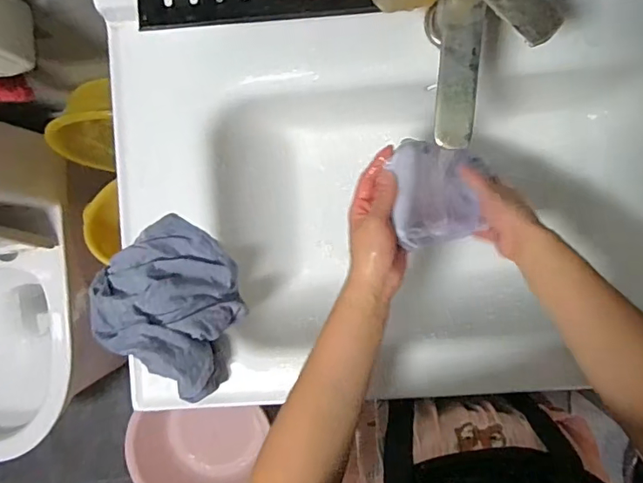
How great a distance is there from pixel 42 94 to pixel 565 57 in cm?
81.9

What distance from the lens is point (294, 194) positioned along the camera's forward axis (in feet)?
2.354

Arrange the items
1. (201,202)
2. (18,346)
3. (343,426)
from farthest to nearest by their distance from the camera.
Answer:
(18,346) > (201,202) > (343,426)

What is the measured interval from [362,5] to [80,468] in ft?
4.957

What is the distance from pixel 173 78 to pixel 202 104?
0.154 ft

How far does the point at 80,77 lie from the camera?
0.926m

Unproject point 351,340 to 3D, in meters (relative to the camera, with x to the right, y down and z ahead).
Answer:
(0.029, 0.092, 0.460)

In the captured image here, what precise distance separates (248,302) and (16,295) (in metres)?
0.853

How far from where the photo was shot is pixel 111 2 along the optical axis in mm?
599

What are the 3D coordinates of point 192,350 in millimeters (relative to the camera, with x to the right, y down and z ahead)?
(-139, 120, 554)

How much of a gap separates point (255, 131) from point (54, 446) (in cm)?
125.7

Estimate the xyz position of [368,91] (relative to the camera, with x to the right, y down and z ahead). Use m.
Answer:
(0.071, -0.218, 0.725)

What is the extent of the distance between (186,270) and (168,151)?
0.165 metres

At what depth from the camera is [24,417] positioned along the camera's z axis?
47.24 inches

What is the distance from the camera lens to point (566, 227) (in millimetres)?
723

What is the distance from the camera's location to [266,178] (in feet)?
2.275

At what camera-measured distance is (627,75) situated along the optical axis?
62.1cm

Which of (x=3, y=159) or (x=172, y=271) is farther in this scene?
(x=3, y=159)

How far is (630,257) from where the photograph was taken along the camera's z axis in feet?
2.136

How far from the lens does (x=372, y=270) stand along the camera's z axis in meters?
0.472

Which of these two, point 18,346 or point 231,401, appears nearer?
point 231,401

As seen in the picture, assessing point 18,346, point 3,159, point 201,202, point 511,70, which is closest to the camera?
point 511,70

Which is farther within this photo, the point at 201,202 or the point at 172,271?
the point at 201,202
